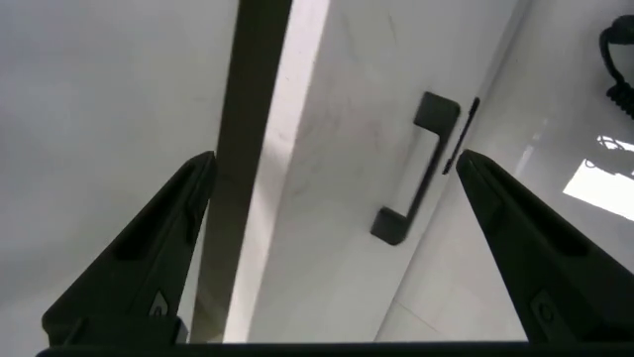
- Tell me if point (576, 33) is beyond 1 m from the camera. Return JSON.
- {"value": false}
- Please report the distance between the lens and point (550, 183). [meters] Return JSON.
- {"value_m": 0.490}
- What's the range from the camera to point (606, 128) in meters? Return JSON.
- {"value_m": 0.440}
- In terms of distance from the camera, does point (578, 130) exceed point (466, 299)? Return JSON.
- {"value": false}
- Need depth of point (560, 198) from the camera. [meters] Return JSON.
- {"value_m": 0.484}
